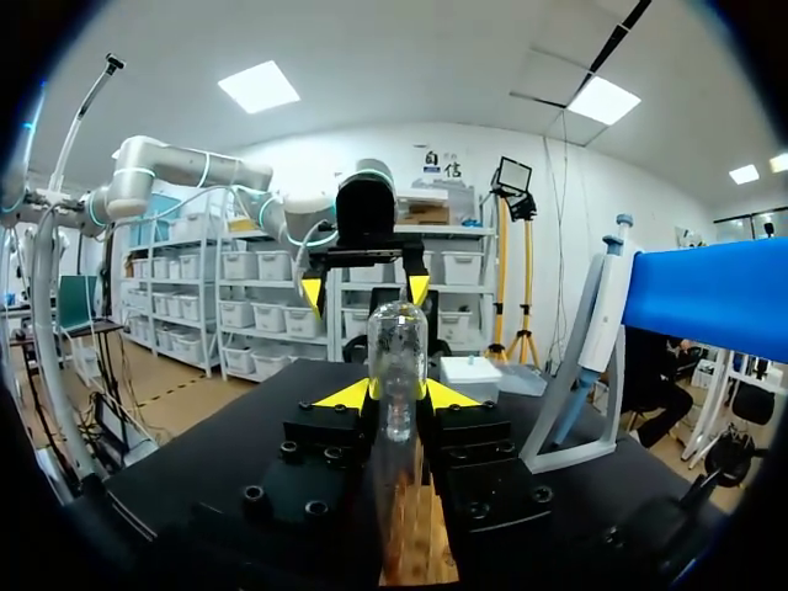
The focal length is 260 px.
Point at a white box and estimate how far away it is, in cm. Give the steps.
Pixel: (463, 265)
Endpoints: (445, 267), (481, 269)
Size in pixels = sqrt((481 - 445)^2 + (269 - 267)^2) = 36 px
True size: about 25.7 cm
Distance = focal length * true size / size in pixels = 260 * 25.7 / 36 = 185.6 cm
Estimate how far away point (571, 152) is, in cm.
214.6
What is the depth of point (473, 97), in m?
1.791
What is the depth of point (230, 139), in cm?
225.9
